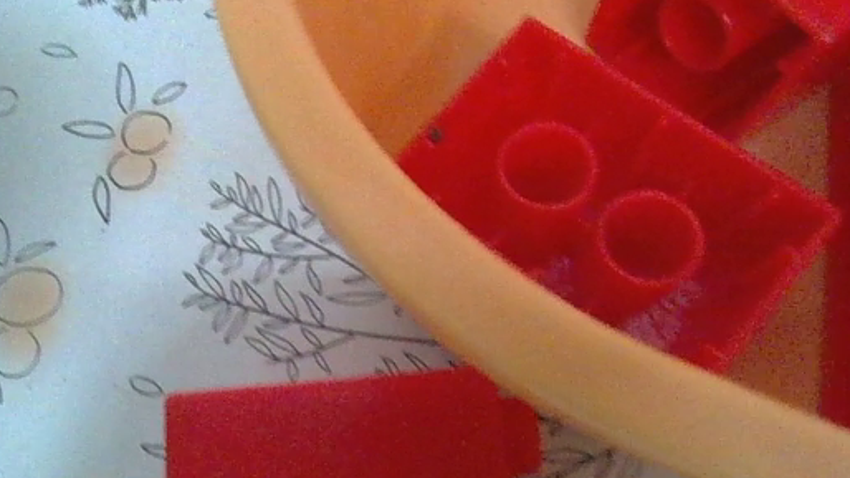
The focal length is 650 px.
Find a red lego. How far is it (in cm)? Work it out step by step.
Position in the image: (635, 212)
Edge pixels: (455, 100), (778, 300)
Span in pixels = sqrt((778 - 455)^2 + (300 - 100)^2) = 380 px
True span ≈ 4.6 cm
Distance from the camera = focal length * true span / span in pixels = 650 * 4.6 / 380 = 7.9 cm
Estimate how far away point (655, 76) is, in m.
0.101
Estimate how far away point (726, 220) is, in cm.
8.1
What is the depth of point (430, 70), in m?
0.107
